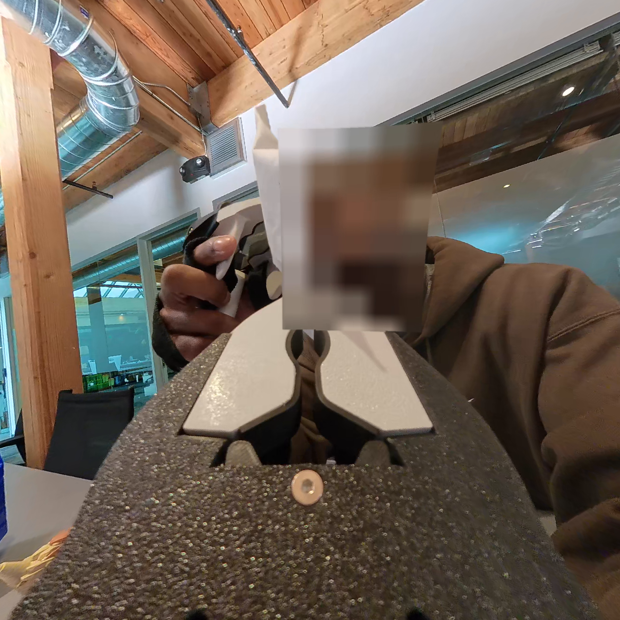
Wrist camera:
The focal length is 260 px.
does the camera sit more than 10 ft from the point at 452,45
(yes/no) Answer: no
Could you estimate how far the point at 617,68 is from the camera? Use feet. Digits only. Answer: 5.2
Camera distance of the point at 212,44? Use feet. Digits only. Answer: 6.8
Camera-to-point at 503,47 range? Use feet. Digits only. Answer: 5.0
Tell me the distance from the viewpoint to the point at 451,2. Use feet. Digits only. Answer: 5.3
